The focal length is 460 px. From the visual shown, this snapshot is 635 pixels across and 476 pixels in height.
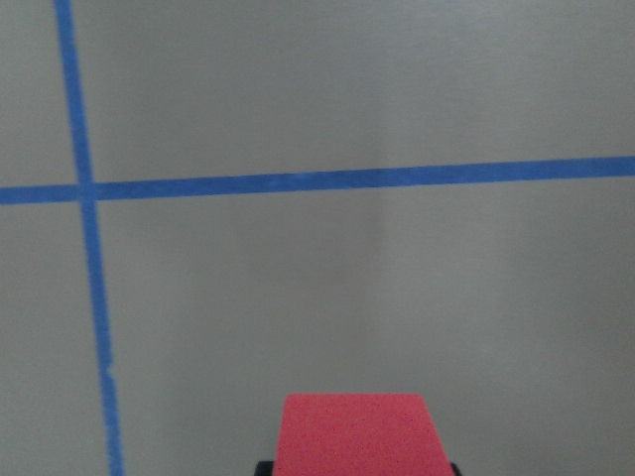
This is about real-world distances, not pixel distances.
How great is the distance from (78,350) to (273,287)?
125mm

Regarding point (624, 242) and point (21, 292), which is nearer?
point (624, 242)

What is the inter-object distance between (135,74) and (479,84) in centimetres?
18.7

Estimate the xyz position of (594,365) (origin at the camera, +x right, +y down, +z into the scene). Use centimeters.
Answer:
(14.8, 6.9, 24.3)

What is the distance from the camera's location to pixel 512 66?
0.772 ft

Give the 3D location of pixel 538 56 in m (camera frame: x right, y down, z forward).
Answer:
(0.113, -0.092, 0.234)

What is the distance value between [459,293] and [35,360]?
25.4 cm

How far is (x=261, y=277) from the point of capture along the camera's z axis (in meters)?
0.26

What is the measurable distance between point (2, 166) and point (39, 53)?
0.227ft

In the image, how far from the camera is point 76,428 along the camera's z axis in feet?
0.91

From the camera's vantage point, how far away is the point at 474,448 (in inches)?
9.98

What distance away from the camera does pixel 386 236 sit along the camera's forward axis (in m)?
0.25

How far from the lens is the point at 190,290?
0.26 m

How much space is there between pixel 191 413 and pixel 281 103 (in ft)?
0.61

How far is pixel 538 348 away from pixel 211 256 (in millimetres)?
186

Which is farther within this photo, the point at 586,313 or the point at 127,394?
the point at 127,394

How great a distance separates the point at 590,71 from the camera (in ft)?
0.76

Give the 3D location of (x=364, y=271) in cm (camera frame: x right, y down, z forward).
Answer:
(2.6, 1.9, 25.2)

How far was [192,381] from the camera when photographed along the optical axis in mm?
267

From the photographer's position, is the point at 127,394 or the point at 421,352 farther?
the point at 127,394

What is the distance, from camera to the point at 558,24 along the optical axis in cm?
23.1
